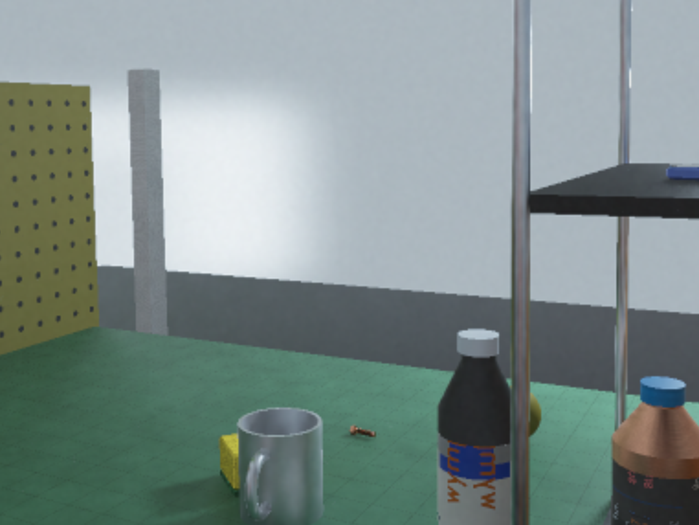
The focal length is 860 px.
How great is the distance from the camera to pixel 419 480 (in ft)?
2.76

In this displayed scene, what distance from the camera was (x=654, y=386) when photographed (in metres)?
0.63

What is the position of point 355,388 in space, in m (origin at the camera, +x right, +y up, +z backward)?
(0.006, -0.160, -1.125)

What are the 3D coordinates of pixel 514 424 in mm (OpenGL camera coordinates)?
(89, -87, -477)

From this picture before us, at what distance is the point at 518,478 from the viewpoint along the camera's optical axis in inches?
18.90

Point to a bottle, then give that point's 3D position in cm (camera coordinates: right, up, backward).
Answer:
(476, 470), at (9.0, -14.7, -63.2)

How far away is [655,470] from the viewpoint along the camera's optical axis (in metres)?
0.61

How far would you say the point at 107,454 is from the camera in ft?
2.98

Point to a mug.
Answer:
(281, 469)

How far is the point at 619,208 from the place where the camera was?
1.441 feet

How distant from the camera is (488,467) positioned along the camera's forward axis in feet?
2.07

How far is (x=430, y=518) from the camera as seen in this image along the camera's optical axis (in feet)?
2.50

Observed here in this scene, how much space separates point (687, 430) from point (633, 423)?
3.5 cm
